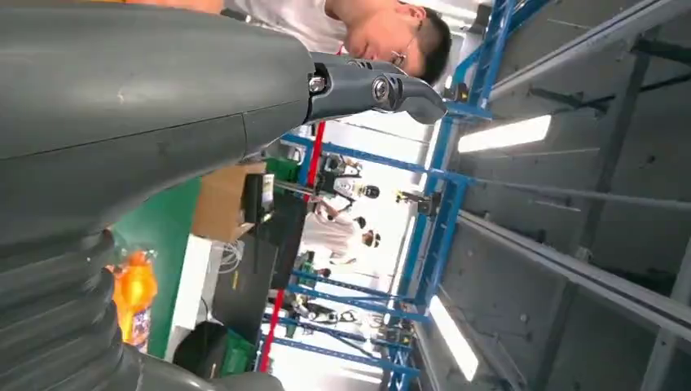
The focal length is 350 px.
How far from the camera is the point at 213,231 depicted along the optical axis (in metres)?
0.875
